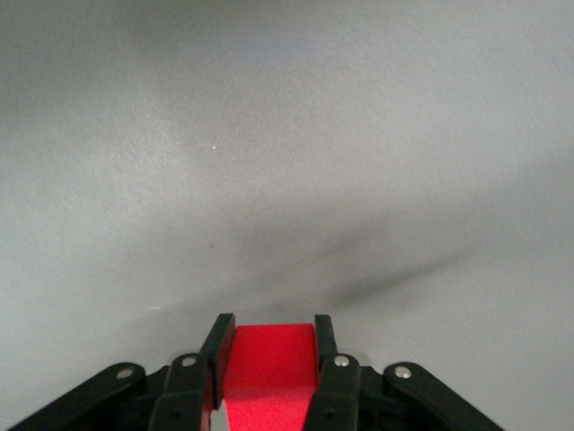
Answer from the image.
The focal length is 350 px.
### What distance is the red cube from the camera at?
Around 0.125 m

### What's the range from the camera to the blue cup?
Not in frame

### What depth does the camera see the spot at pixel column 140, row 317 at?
Around 0.228 m

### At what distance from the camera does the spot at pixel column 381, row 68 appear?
Around 0.186 m

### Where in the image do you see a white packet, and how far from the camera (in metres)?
White packet not visible

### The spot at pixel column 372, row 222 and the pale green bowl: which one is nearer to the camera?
No pale green bowl visible

